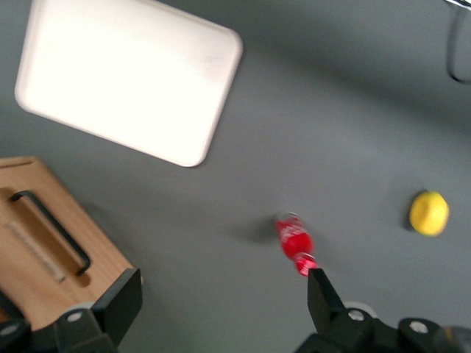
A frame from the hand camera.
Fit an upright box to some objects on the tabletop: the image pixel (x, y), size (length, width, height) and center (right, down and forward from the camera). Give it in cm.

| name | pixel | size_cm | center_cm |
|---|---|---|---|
| yellow lemon | [429, 212] | [8.2, 4.9, 5.2] | [37.5, 6.9, 54.7] |

